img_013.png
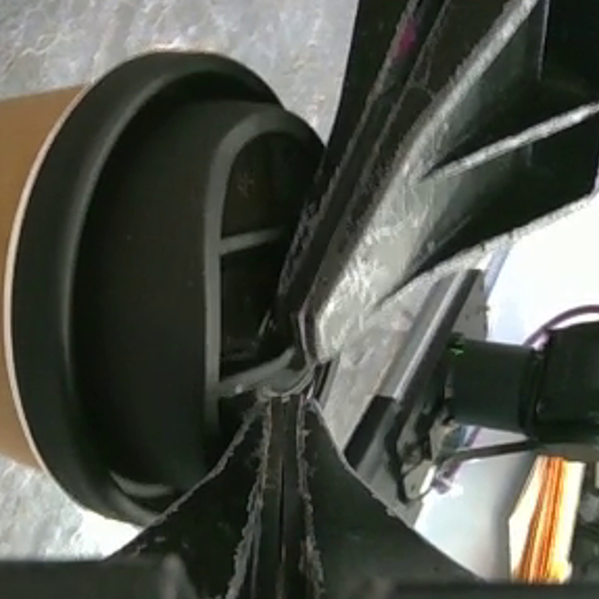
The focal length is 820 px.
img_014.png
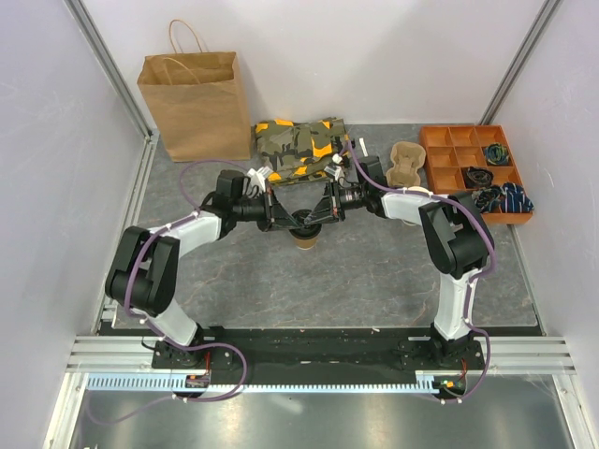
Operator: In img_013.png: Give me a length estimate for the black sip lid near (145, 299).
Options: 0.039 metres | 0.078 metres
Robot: 0.078 metres
